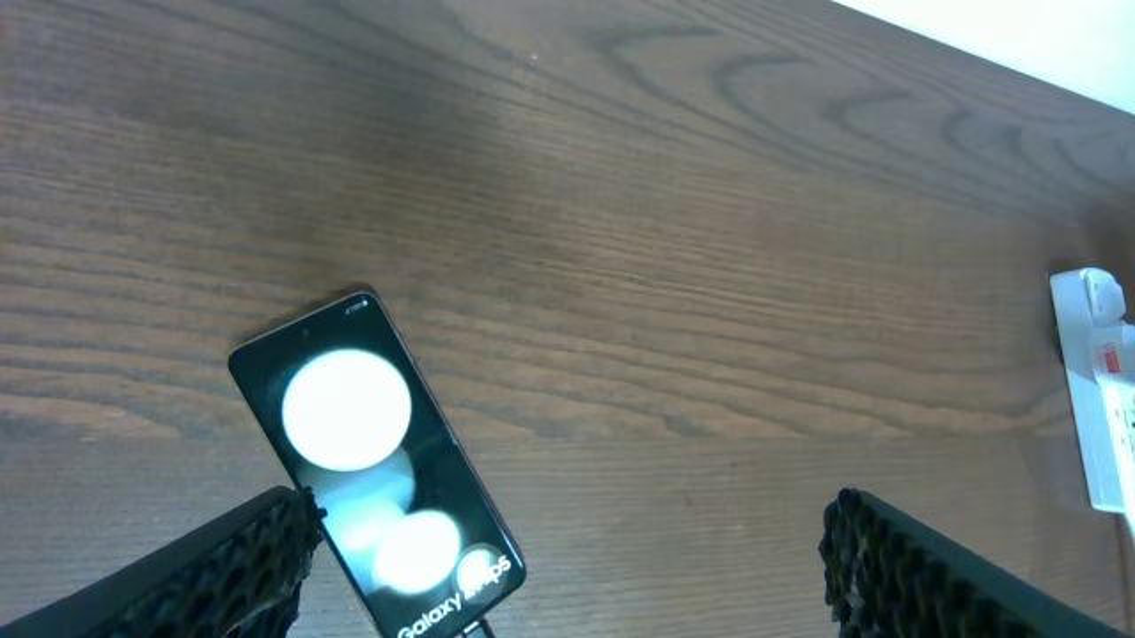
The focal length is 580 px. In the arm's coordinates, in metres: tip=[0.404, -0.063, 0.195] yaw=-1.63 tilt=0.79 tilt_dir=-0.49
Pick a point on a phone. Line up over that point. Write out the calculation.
Phone: at (383, 463)
Where the gripper would land: (403, 482)
Offset right in the picture ≈ -0.010 m
Offset up in the picture ≈ 0.009 m
Picture right, in the arm's axes = (cos(yaw), sin(yaw)) = (cos(-1.63), sin(-1.63)) = (-0.059, -0.998)
Picture up, in the arm's axes = (-sin(yaw), cos(yaw)) = (0.998, -0.059)
Move = offset right * picture right + offset up * picture up = -0.010 * (-0.059, -0.998) + 0.009 * (0.998, -0.059) = (0.010, 0.009) m
Goal = tip + move = (0.404, -0.063) + (0.010, 0.009) = (0.414, -0.054) m
Distance to move = sqrt(0.010^2 + 0.009^2) = 0.013 m
Already lined up (within 0.02 m)? 0.013 < 0.02, so yes
